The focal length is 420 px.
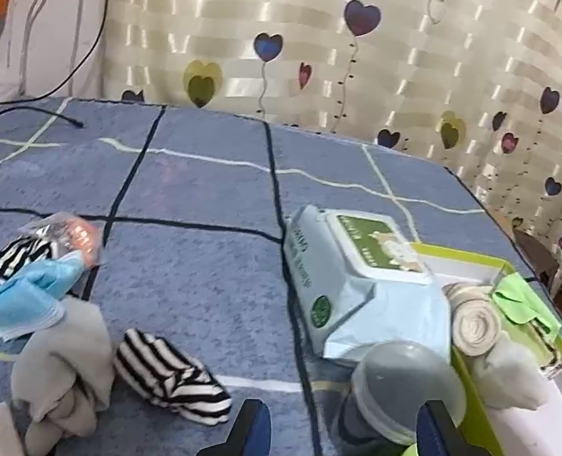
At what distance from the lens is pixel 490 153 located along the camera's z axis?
0.806m

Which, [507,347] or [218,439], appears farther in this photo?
[507,347]

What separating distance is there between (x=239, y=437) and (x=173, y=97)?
24.95 inches

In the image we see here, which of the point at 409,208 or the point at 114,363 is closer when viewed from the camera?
the point at 114,363

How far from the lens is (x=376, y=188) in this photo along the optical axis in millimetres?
567

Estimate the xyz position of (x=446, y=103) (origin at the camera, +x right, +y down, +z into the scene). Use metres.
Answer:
(0.310, -0.254, 0.749)

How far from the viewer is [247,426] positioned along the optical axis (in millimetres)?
98

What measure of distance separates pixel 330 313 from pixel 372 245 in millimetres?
62

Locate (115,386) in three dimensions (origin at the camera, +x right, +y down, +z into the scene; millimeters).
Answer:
(-106, 93, 234)

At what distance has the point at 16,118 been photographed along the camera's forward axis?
0.496m

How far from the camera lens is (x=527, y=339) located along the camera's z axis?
1.046ft

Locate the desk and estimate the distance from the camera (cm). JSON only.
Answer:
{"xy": [206, 270], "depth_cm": 34.3}

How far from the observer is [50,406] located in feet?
0.579

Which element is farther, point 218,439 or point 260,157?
point 260,157

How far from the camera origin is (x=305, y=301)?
0.318 m

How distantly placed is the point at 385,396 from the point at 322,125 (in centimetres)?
63.3

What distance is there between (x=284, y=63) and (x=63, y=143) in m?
0.354

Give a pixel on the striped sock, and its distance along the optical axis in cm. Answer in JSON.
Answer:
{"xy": [170, 377], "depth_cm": 22.1}

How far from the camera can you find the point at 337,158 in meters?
0.611
